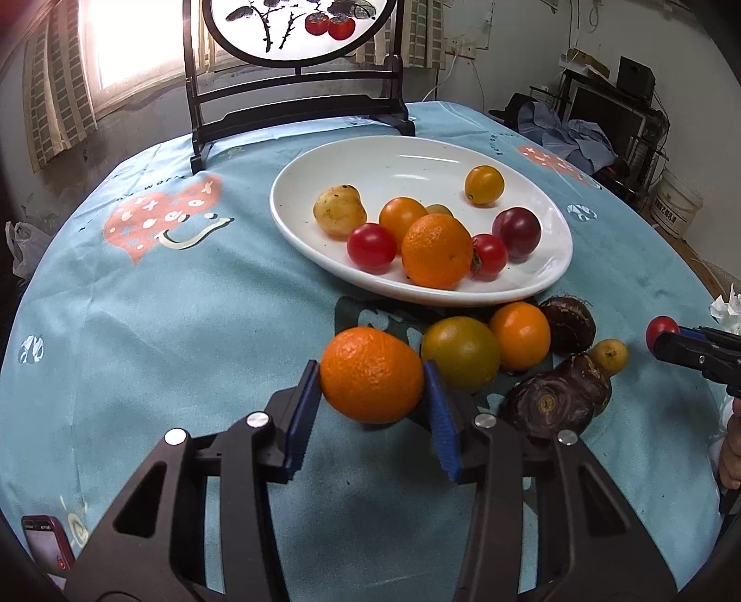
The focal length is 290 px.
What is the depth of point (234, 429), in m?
0.070
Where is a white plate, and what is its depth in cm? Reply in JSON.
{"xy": [384, 168], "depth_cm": 29.3}
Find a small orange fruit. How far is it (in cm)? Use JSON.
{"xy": [371, 379], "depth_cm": 10.1}
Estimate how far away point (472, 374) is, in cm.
11.8
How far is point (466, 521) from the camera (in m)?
0.092
